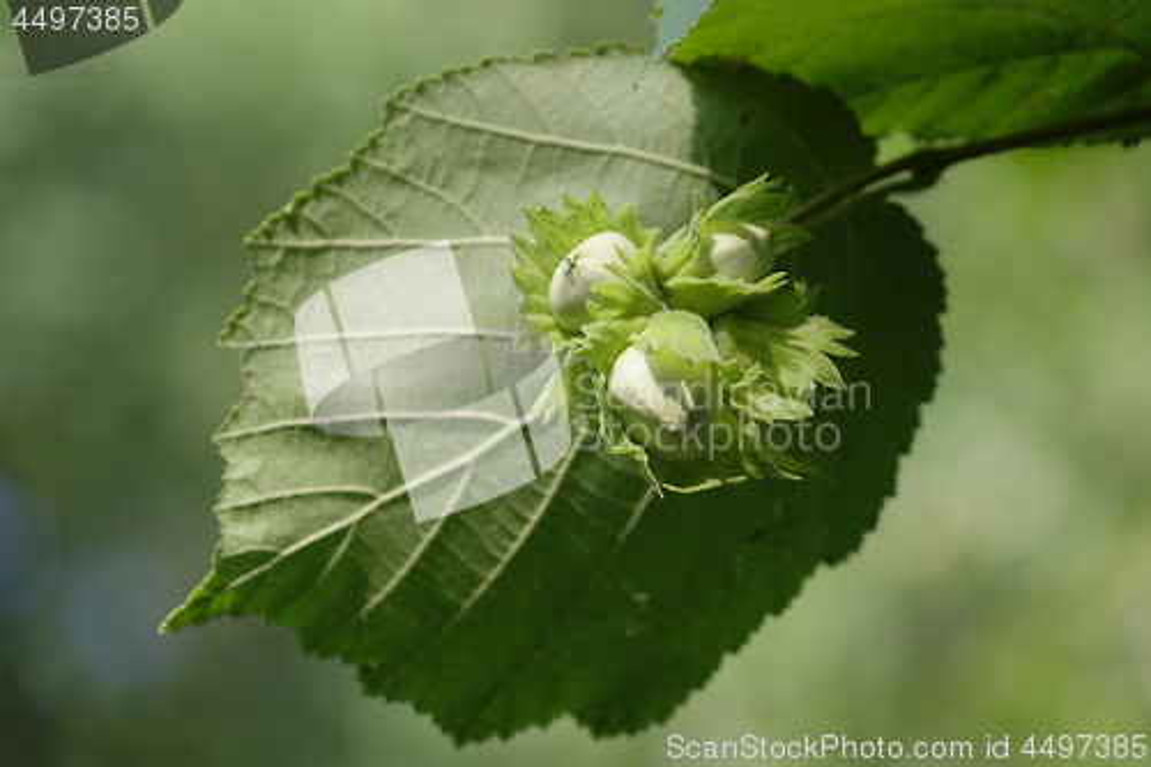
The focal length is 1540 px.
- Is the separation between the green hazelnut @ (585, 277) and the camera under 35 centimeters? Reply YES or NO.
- YES
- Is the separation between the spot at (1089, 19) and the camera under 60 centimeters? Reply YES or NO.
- YES
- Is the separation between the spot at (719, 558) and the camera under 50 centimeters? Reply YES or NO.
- YES
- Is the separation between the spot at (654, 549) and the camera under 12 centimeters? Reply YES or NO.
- NO
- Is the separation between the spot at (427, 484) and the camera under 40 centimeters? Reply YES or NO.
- YES
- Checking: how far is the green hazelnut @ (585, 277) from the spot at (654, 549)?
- 76 millimeters
